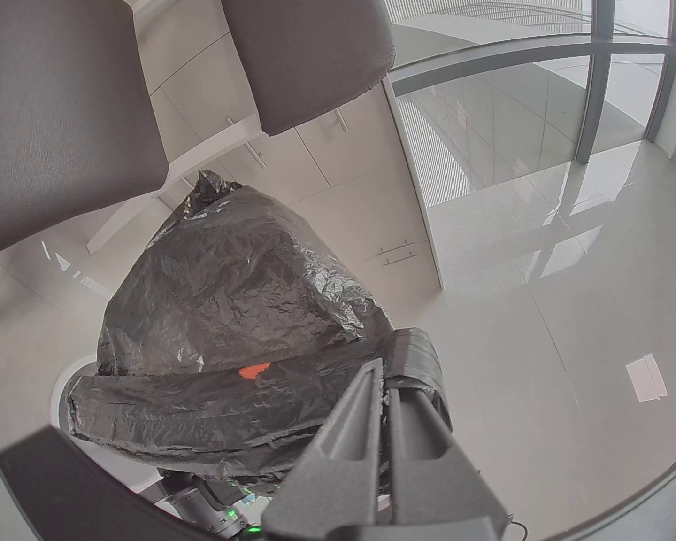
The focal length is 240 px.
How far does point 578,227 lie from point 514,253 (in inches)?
17.50

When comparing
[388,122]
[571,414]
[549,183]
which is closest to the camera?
[388,122]

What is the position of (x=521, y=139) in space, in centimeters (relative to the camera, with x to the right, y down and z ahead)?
(102.8, -73.2, 100.4)

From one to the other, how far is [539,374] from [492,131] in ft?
3.950

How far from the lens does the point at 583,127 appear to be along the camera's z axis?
0.862m

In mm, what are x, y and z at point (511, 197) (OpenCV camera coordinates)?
(1072, -440, 1225)

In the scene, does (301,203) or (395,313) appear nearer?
(301,203)

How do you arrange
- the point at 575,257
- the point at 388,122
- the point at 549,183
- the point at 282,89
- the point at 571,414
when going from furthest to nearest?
the point at 549,183 → the point at 575,257 → the point at 571,414 → the point at 388,122 → the point at 282,89

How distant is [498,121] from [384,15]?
3.774 feet

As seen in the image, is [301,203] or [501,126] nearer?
[301,203]

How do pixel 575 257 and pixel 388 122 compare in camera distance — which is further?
pixel 575 257

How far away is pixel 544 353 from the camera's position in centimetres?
77.4

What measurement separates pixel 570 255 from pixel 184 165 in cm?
152.7

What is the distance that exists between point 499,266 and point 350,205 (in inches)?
34.53

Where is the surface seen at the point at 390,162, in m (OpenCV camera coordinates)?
(0.133, -0.283, 0.585)

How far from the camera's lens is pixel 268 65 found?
23.7cm

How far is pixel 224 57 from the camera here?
1.211 ft

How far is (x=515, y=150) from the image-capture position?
3.506 ft

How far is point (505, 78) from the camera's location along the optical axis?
73.5cm

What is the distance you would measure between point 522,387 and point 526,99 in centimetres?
137.2

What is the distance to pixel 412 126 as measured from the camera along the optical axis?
99.1 cm

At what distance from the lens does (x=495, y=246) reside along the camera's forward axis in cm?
113.0

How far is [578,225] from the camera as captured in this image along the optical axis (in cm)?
92.8
